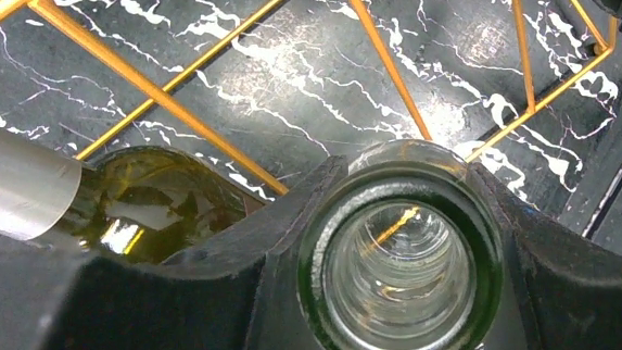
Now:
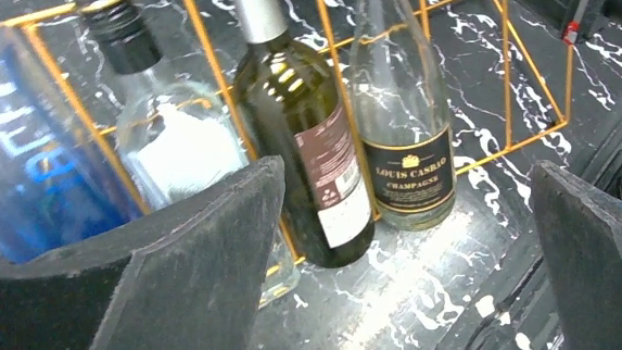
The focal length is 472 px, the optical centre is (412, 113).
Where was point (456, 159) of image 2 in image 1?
[460, 148]
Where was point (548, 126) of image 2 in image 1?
[585, 64]
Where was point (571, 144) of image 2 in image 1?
[618, 84]
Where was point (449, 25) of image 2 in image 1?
out of view
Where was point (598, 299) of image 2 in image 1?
on the gripper
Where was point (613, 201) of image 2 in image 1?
on the gripper
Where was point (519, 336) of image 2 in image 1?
hidden
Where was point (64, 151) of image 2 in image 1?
out of view
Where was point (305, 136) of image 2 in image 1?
hidden
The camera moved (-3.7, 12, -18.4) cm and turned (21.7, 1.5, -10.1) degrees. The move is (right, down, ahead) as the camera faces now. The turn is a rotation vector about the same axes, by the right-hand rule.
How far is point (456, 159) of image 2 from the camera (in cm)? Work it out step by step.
Match in image 1: (460, 148)
Lens distortion: small
With the camera's turn undone = (460, 148) rotated by (-21.7, -1.5, 10.1) degrees = (427, 349)
Parallax in y = 349 − 159 = 190 px
Pixels from centre = 349 − 113 = 236 px
Depth = (focal length × move down − pixels from centre × move ahead) ÷ parallax = (472 × 12 − 236 × (-18.4)) ÷ 190 = (5664 − (-4342.4)) ÷ 190 = 10006.4 ÷ 190 = 52.7 cm
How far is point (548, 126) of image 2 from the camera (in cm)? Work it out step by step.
Match in image 1: (585, 64)
Lens distortion: small
With the camera's turn undone = (585, 64) rotated by (-21.7, -1.5, 10.1) degrees = (568, 277)
Parallax in y = 277 − 126 = 151 px
Pixels from centre = 277 − 113 = 164 px
Depth = (focal length × move down − pixels from centre × move ahead) ÷ parallax = (472 × 12 − 164 × (-18.4)) ÷ 151 = (5664 − (-3017.6)) ÷ 151 = 8681.6 ÷ 151 = 57.5 cm
